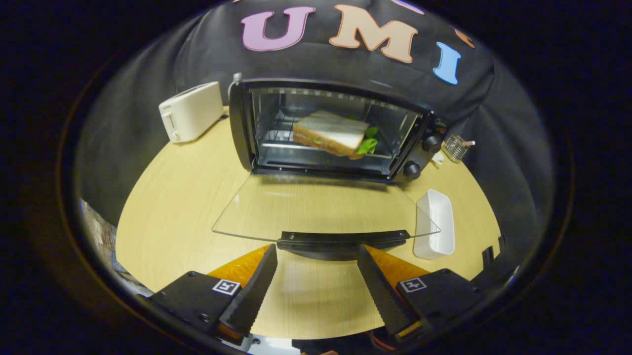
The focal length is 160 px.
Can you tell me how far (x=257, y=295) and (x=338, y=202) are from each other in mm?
203

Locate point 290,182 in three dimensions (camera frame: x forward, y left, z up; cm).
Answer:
(27.7, 5.2, 0.4)

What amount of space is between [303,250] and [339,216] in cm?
9.5

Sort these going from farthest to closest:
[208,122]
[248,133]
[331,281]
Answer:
[208,122], [248,133], [331,281]

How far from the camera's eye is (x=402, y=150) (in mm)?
235

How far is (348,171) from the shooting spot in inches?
10.73

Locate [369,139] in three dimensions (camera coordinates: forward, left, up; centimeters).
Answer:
(22.4, -7.3, 7.5)

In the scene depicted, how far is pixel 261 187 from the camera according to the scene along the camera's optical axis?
260 millimetres

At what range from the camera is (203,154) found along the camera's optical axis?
0.991 feet

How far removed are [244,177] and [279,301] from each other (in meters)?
0.236

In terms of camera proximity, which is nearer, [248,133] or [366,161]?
[248,133]

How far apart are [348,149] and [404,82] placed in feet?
2.022

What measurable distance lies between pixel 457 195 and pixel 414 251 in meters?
0.275

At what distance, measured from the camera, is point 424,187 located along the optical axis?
1.070 ft

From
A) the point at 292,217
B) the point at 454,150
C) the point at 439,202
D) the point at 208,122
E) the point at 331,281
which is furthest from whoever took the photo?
the point at 454,150

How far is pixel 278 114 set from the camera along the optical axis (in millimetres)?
347

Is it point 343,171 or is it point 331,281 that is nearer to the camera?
point 331,281

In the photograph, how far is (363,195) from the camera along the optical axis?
0.278 m

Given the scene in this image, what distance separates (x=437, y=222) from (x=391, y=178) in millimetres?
144

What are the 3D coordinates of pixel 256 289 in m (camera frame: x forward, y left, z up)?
(0.075, 0.040, -0.076)

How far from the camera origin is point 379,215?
251 millimetres

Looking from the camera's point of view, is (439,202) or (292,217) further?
(439,202)

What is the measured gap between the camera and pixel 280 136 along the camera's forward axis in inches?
11.40
